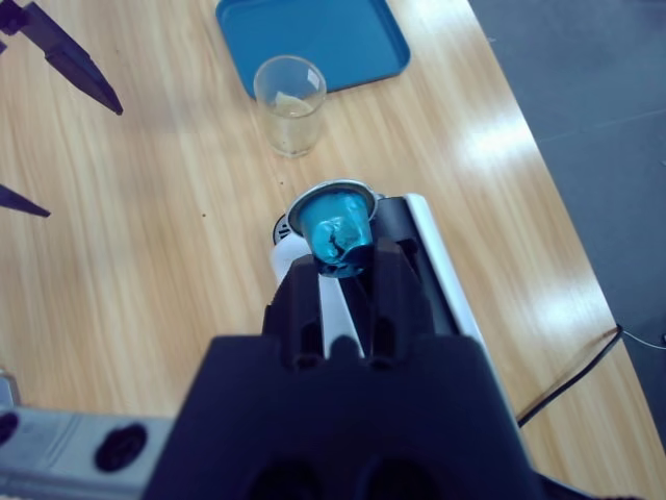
The image puts the spot at (641, 350) at a depth of 1272mm.
The depth at the spot at (52, 255) is 317mm.
Between the spot at (248, 50) and the spot at (599, 182), the distance is 1633mm.
Of the spot at (4, 154) and the spot at (551, 108), the one farther from the camera is the spot at (551, 108).
The depth of the spot at (248, 50) is 396mm.
The depth of the spot at (599, 182) is 1387mm.
As the crow flies, the spot at (4, 154) to the spot at (250, 169) is 268mm.
